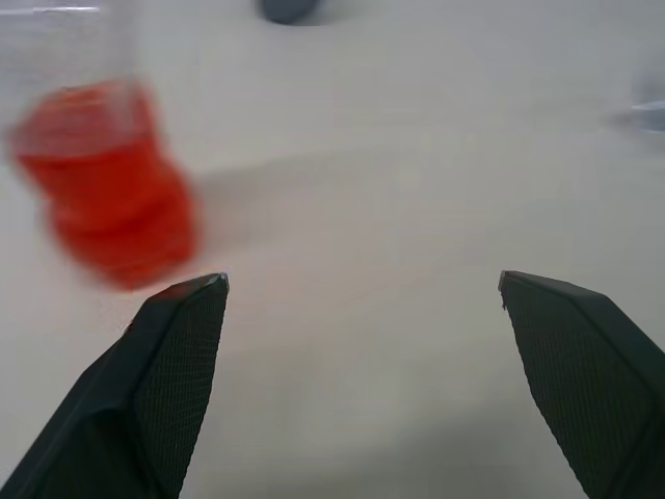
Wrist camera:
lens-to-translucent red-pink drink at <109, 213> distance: 0.15 m
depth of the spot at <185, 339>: 0.07 m
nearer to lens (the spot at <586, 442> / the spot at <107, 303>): The spot at <586, 442>
